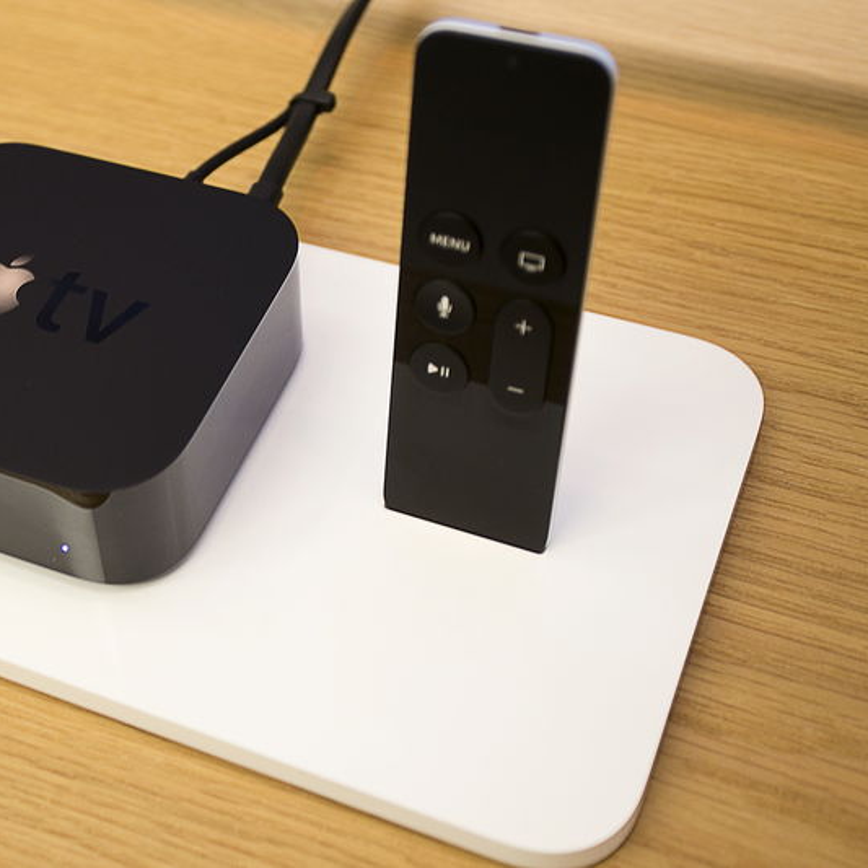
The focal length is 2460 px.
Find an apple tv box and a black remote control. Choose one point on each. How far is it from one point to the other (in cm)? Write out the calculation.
Apple tv box: pixel (56, 360), depth ≈ 55.9 cm
Black remote control: pixel (492, 272), depth ≈ 51.1 cm
Offset in the image plane ≈ 9.5 cm
Depth offset = 55.9 - 51.1 = 4.8 cm
Total distance = sqrt(offset in the image plane^2 + depth offset^2) = sqrt(9.5^2 + 4.8^2) = 10.6 cm
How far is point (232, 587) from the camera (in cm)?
56.6
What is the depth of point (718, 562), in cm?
57.4
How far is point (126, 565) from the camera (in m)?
0.560
